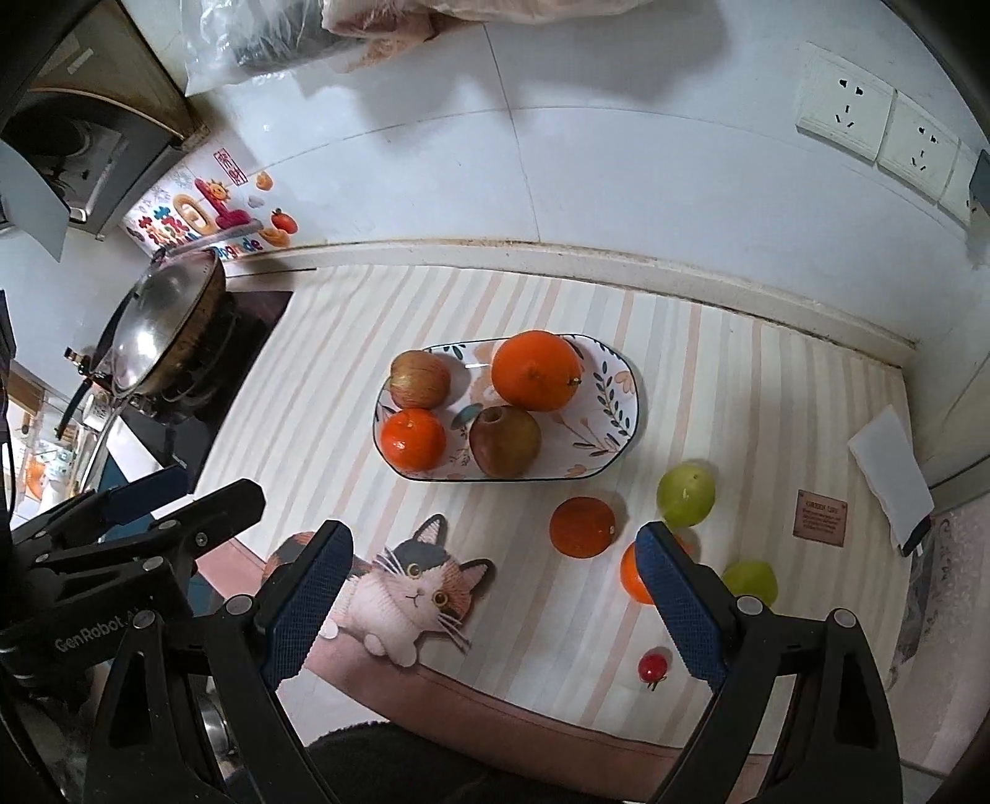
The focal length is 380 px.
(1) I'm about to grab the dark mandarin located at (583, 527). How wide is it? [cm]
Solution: 5.7 cm, roughly.
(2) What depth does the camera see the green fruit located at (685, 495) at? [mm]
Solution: Roughly 280 mm from the viewpoint.
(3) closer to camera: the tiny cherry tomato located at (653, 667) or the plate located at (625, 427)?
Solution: The tiny cherry tomato sits closer.
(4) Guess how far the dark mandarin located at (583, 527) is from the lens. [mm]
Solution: I'd estimate 295 mm.
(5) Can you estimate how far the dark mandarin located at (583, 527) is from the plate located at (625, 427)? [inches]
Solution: Straight line: 4.3 in.
